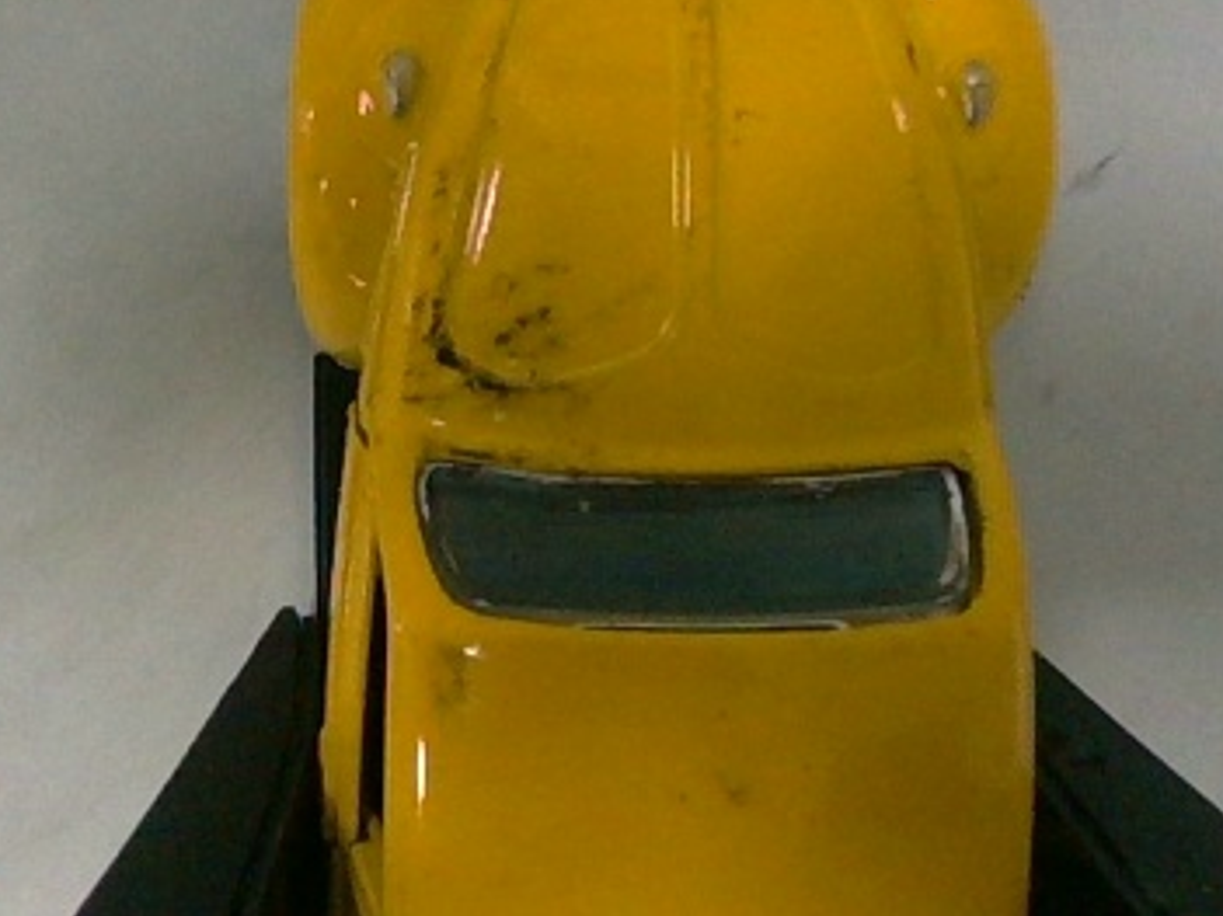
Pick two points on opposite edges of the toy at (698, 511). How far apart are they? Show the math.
Real span: about 3.7 cm
Edges: (343, 511), (1015, 511)
Span in pixels = 1015 - 343 = 672 px
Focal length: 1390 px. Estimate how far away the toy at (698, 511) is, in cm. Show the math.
Distance from the camera = focal length * real span / span in pixels = 1390 * 3.7 / 672 = 7.7 cm
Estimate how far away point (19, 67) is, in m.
0.101
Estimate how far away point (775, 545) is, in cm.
7.2
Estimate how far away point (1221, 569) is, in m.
0.120
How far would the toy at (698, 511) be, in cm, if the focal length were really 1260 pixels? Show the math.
Distance from the camera = focal length * real span / span in pixels = 1260 * 3.7 / 672 = 6.9 cm
